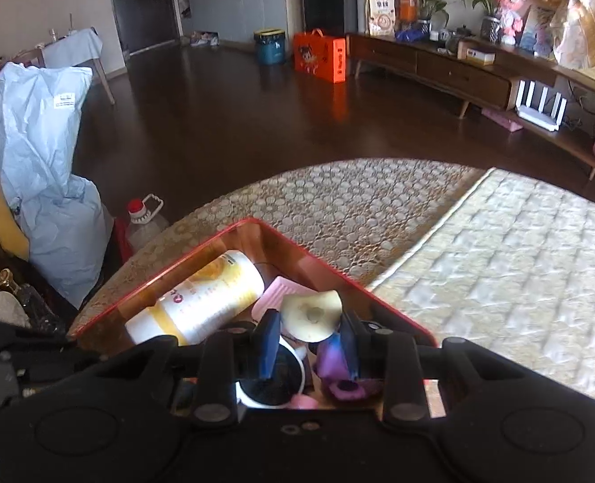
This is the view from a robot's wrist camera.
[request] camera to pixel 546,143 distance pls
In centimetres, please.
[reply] 139.0cm, roughly.
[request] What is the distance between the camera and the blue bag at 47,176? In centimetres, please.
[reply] Looks like 62.9cm.
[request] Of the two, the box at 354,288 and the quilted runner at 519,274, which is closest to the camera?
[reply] Pretty sure it's the box.
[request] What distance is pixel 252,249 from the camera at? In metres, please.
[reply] Its depth is about 0.280m.
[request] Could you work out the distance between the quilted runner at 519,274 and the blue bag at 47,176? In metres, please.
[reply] Looks like 0.920m.
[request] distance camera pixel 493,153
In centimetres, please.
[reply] 134.5cm from the camera.
